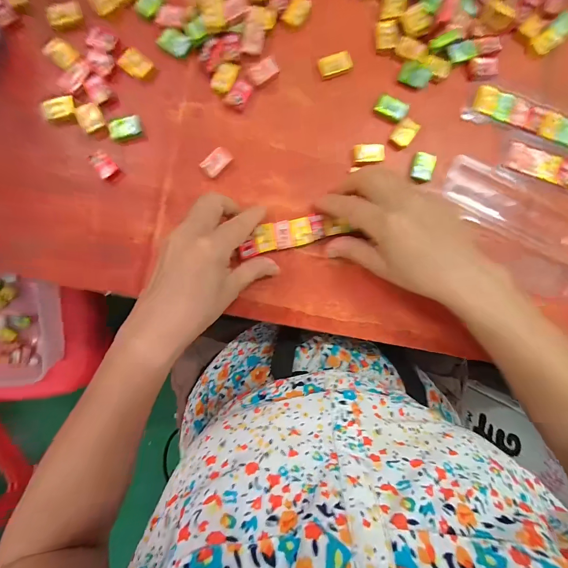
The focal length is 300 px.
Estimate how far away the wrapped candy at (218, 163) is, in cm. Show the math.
Endpoints: (205, 173), (228, 151)
Real size ≈ 3.0 cm
Apparent size = √((228 - 205)² + (173 - 151)²) = 32 px
Distance from the camera = focal length · real size / apparent size = 300 · 3.0 / 32 = 28.1 cm
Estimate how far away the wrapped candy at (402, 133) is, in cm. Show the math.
Endpoints: (413, 120), (395, 146)
Real size ≈ 3.0 cm
Apparent size = √((413 - 395)² + (146 - 120)²) = 32 px
Distance from the camera = focal length · real size / apparent size = 300 · 3.0 / 32 = 28.1 cm
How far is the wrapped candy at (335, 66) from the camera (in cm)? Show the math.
Endpoints: (318, 70), (351, 58)
Real size ≈ 3.4 cm
Apparent size = √((351 - 318)² + (70 - 58)²) = 35 px
Distance from the camera = focal length · real size / apparent size = 300 · 3.4 / 35 = 29.1 cm
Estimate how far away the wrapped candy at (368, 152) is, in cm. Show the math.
Endpoints: (353, 154), (385, 153)
Real size ≈ 3.0 cm
Apparent size = √((385 - 353)² + (154 - 153)²) = 32 px
Distance from the camera = focal length · real size / apparent size = 300 · 3.0 / 32 = 28.1 cm
